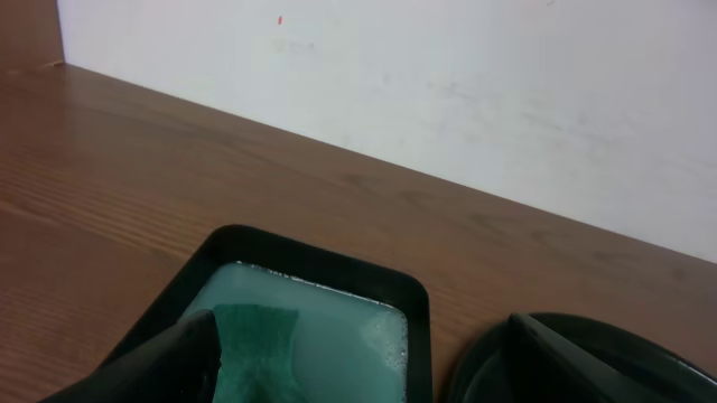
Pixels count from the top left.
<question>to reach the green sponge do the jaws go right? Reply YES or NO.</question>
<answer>NO</answer>
